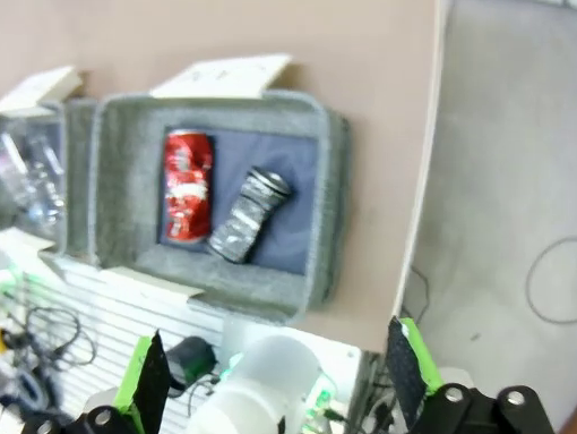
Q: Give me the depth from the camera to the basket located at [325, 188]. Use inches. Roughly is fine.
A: 14 in
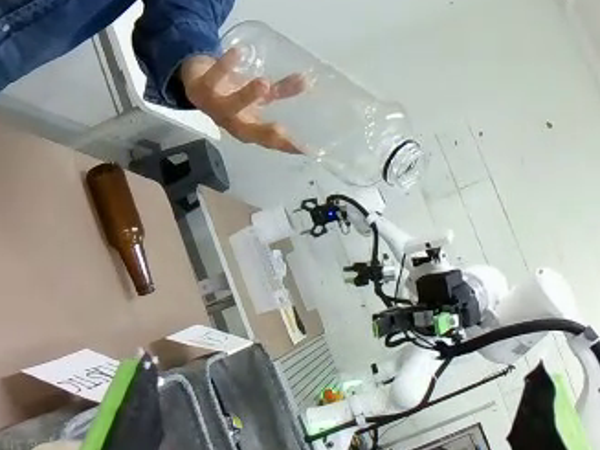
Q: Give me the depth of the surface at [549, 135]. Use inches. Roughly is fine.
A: 134 in
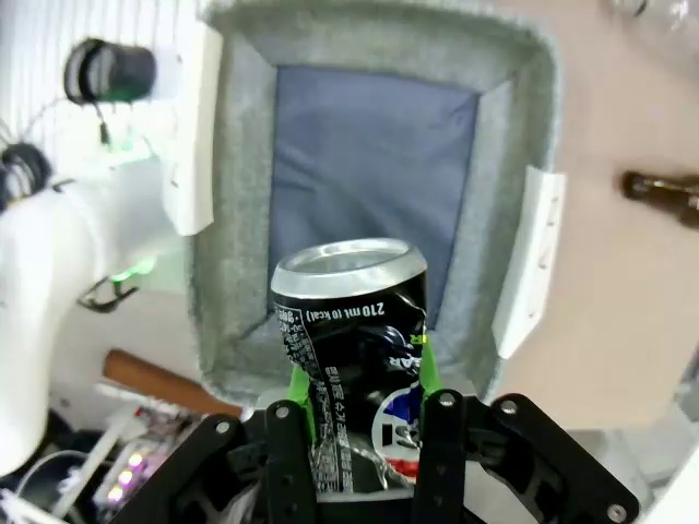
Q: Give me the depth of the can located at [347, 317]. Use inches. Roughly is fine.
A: 5 in
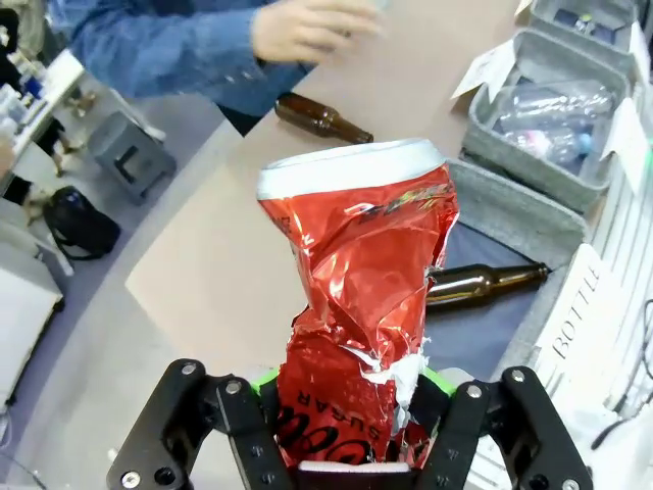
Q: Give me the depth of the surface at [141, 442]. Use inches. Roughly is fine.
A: 3 in
